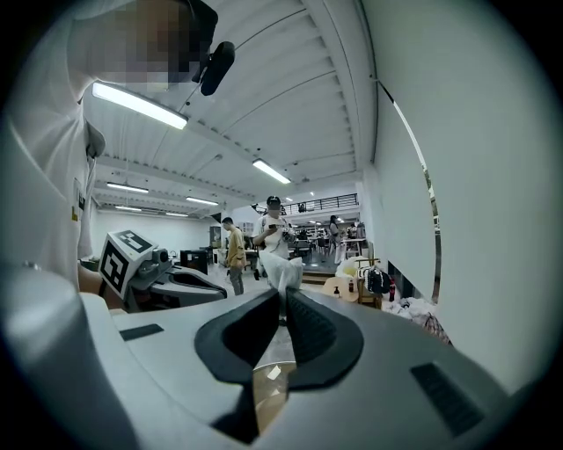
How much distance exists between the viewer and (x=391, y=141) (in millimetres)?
1020

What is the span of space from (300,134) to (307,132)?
0.121 metres

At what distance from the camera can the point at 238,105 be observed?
52.47 inches

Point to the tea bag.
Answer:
[284, 271]

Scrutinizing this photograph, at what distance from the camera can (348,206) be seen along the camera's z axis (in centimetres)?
508.1

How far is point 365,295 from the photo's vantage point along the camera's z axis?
1.341m

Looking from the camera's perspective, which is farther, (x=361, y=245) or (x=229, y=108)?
(x=361, y=245)

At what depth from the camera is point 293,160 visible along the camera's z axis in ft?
9.165

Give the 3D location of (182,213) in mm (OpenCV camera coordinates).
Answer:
(-3984, -370, 4461)

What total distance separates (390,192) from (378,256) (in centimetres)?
120.3

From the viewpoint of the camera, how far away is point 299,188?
4059mm

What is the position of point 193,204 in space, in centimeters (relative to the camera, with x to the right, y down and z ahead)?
(-332.2, -67.3, 432.5)

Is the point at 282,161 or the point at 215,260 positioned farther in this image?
the point at 215,260

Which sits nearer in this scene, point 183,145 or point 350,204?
point 183,145

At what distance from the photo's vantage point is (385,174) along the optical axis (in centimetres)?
151.1

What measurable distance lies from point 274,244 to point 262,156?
6.237 ft

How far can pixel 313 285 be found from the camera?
3.070 meters

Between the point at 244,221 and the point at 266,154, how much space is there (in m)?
2.809
